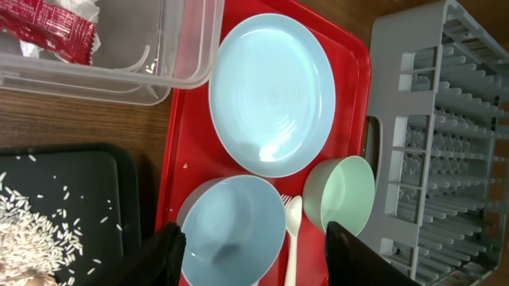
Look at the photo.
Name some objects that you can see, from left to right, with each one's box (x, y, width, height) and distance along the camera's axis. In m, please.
clear plastic container: [0, 0, 224, 105]; 0.229 m
red snack wrapper: [0, 0, 95, 65]; 0.147 m
black tray: [0, 144, 141, 142]; 0.218 m
white rice pile: [0, 187, 83, 99]; 0.195 m
red tray: [156, 0, 215, 286]; 0.266 m
light blue bowl: [177, 176, 109, 110]; 0.295 m
light blue plate: [209, 14, 127, 163]; 0.312 m
white plastic fork: [282, 195, 20, 91]; 0.345 m
green cup: [303, 157, 72, 79]; 0.401 m
gray dish rack: [359, 0, 150, 285]; 0.396 m

